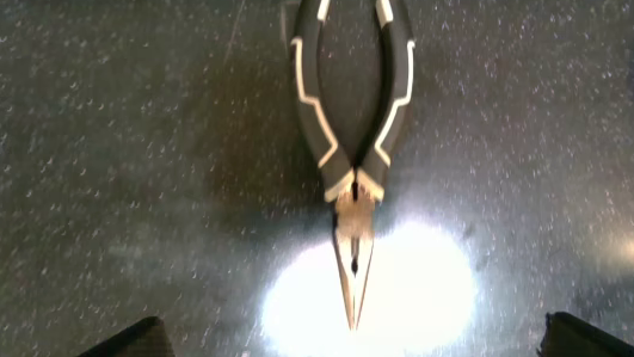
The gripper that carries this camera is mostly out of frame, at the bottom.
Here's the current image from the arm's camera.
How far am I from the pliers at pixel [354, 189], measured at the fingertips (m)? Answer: 0.091
